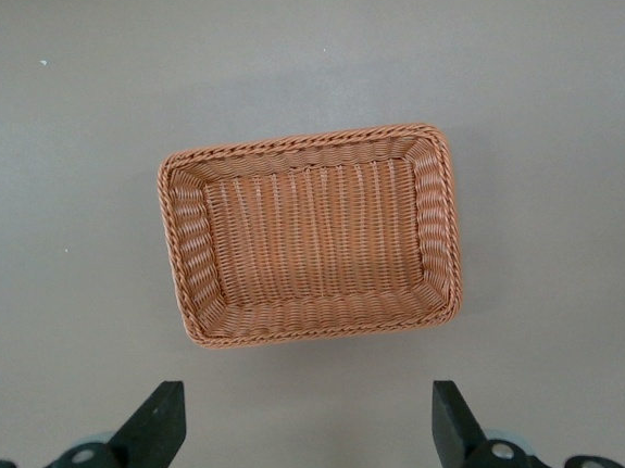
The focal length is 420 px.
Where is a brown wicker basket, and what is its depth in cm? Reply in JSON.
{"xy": [312, 235], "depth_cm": 55.6}
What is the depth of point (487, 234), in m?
0.558
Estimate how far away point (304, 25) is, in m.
0.524
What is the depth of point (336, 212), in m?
0.552
